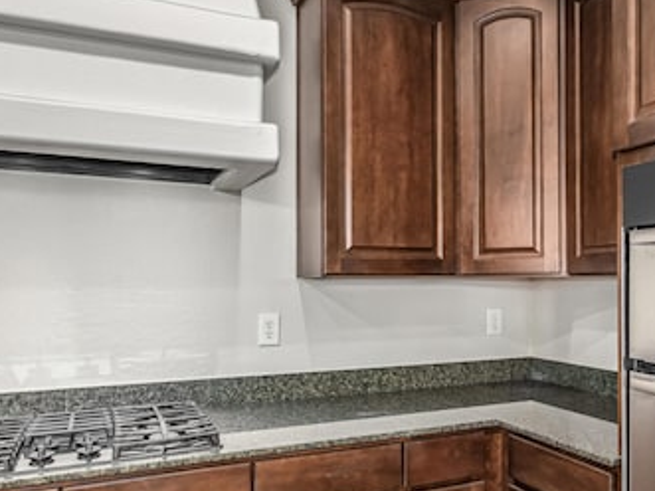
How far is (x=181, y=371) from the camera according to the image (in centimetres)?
224

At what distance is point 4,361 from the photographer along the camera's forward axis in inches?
81.2

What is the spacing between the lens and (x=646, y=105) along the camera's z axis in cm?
146

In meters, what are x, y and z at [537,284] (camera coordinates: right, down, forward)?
(0.94, 0.17, 2.75)

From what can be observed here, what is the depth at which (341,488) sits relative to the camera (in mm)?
1781

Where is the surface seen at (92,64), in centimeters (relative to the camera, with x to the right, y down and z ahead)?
(-59, -45, 175)

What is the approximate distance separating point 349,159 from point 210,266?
0.62 metres

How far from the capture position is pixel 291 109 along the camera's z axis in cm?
244

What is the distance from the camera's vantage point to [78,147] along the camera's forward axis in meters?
1.74

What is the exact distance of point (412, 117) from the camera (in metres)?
2.24

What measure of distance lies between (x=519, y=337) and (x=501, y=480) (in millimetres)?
909

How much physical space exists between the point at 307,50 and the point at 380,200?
602 millimetres

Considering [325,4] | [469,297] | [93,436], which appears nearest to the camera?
[93,436]

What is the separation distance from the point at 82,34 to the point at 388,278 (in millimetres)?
1247

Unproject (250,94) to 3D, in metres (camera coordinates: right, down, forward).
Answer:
(-0.21, -0.42, 1.89)

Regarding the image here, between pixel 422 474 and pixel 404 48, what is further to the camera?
pixel 404 48

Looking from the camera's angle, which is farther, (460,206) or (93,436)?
(460,206)

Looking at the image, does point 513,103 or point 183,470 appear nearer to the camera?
point 183,470

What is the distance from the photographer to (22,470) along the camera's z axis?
1547mm

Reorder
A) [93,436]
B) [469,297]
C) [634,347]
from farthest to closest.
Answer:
[469,297], [93,436], [634,347]

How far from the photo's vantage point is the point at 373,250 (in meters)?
2.16

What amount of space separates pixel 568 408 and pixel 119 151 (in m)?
1.64

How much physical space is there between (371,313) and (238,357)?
0.55m
